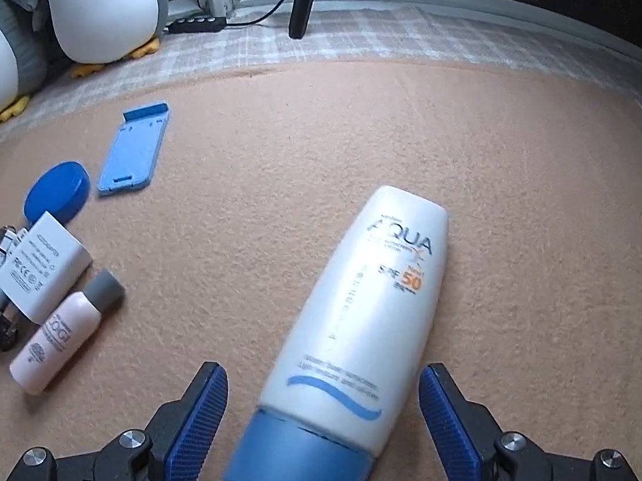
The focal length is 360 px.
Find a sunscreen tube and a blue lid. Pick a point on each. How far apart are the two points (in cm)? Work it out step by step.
Sunscreen tube: pixel (341, 379), depth ≈ 10.5 cm
Blue lid: pixel (286, 468), depth ≈ 9.2 cm
Gap in the image plane ≈ 2.9 cm
Depth gap = 10.5 - 9.2 = 1.3 cm
Total distance = sqrt(gap in the image plane^2 + depth gap^2) = sqrt(2.9^2 + 1.3^2) = 3.2 cm
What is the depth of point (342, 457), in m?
0.096
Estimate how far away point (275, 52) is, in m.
0.267
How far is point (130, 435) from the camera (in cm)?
7.2
